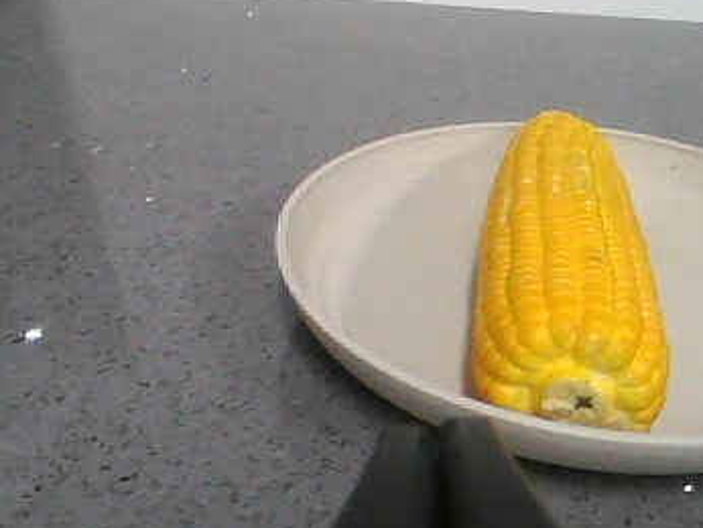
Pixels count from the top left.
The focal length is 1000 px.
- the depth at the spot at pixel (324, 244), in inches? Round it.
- 13 inches
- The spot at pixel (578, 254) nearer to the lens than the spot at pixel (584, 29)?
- Yep
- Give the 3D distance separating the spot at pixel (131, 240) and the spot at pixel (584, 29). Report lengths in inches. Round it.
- 14 inches
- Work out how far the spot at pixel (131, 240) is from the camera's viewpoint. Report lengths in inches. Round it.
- 14 inches
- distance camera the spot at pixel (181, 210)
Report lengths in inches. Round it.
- 15 inches
